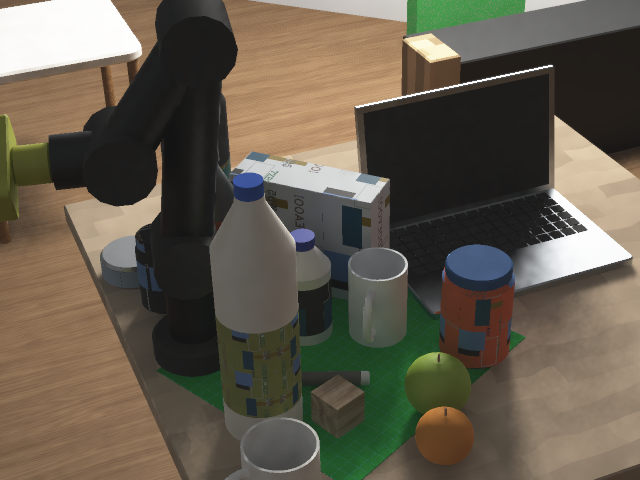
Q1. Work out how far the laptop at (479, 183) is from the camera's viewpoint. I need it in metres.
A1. 1.63 m

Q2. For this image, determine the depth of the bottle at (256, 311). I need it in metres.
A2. 1.16 m

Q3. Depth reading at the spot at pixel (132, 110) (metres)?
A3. 1.19 m

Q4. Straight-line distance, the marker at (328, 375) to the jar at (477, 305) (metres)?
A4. 0.19 m

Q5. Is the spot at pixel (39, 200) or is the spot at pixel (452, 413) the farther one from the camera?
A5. the spot at pixel (39, 200)

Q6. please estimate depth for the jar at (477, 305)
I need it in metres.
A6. 1.31 m

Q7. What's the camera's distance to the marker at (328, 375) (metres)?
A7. 1.34 m

